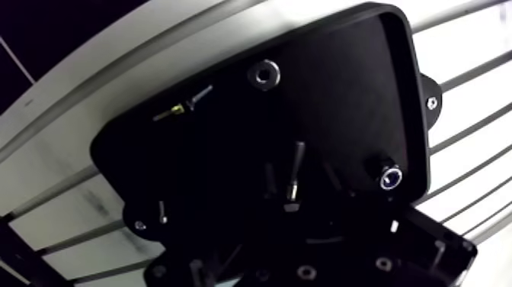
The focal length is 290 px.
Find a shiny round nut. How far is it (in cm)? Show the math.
Location: (264, 74)
Opposite edges: (251, 82), (278, 68)
Size in the image = √((278 − 251)² + (82 − 68)²) = 30 px
True size ≈ 1.7 cm
Distance = focal length × true size / size in the image = 290 × 1.7 / 30 = 16.4 cm
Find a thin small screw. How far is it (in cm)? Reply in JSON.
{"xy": [178, 108], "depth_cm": 15.8}
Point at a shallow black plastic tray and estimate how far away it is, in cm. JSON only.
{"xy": [344, 92], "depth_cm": 16.3}
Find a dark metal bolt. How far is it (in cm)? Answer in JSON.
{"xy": [293, 177], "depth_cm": 18.0}
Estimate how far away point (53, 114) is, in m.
0.170
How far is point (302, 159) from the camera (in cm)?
17.7
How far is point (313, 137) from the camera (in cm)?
17.5
